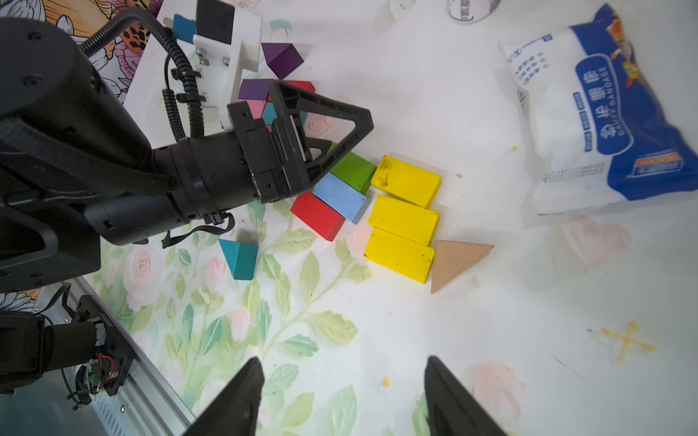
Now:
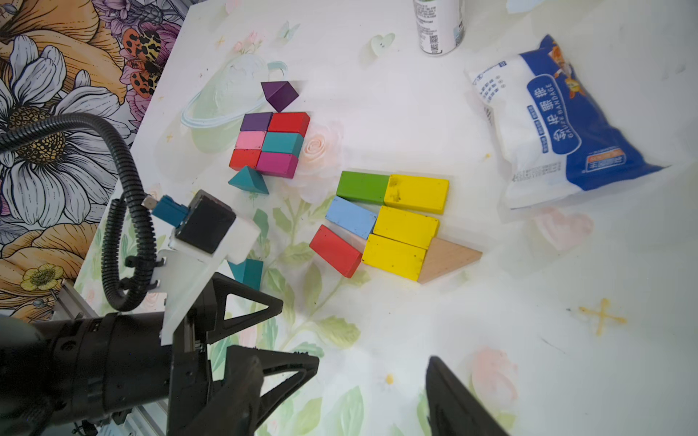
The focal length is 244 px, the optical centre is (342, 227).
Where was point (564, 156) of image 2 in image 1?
[609, 157]
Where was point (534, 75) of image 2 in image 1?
[586, 55]
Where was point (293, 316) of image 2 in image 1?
[288, 306]
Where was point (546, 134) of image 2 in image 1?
[592, 130]
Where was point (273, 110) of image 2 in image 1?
[274, 77]
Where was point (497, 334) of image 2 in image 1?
[505, 347]
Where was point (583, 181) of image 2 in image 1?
[627, 188]
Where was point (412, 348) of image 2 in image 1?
[412, 353]
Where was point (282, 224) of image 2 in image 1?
[279, 207]
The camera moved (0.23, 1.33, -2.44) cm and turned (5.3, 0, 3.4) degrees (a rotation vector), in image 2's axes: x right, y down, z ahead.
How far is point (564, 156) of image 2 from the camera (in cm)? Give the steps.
In image 1: (609, 157)
Lens distortion: small
With the camera's turn undone = (609, 157) rotated by (-5.3, 0, -3.4) degrees = (599, 166)
Parallax in x = 599 - 564 = 35 px
Pixels from centre = 599 - 342 = 257 px
Depth = (focal length × move right - pixels from centre × move ahead) / parallax = (244 × 0.23 - 257 × (-2.44)) / 35 = (56.12 - (-627.08)) / 35 = 683.2 / 35 = 19.5 cm
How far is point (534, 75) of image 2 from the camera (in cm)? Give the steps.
In image 1: (586, 55)
Lens distortion: small, but non-square pixels can throw off triangulation
Depth by eye ≈ 20.7 cm
